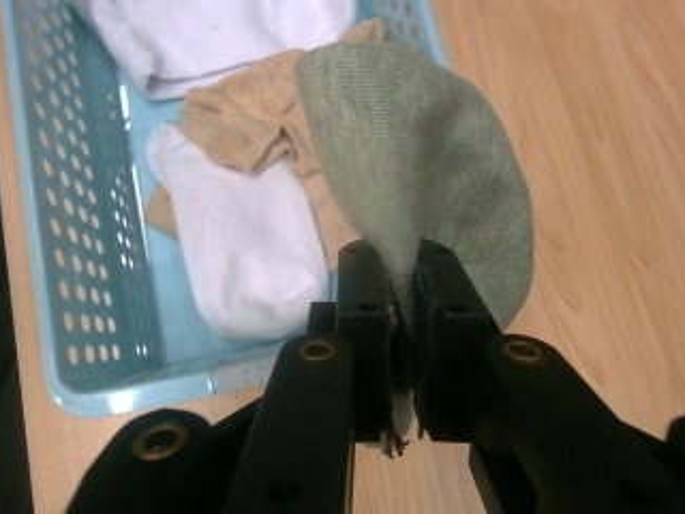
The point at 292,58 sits 299 mm from the camera.
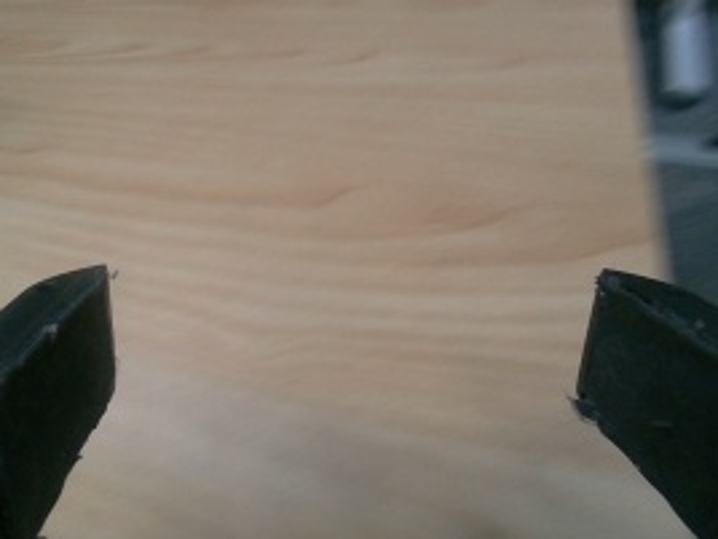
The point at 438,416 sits 140 mm from the camera.
